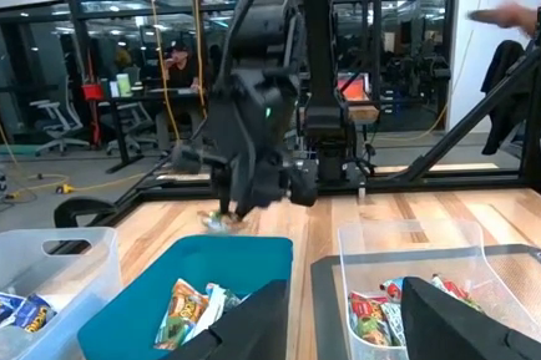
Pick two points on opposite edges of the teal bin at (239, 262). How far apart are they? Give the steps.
True span ≈ 20.1 cm
Edge pixels: (84, 351), (271, 238)
Span in the image = √((271 - 84)² + (351 - 238)²) = 218 px
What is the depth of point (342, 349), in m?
0.367
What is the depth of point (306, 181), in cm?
51.6
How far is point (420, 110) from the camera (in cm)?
377.3
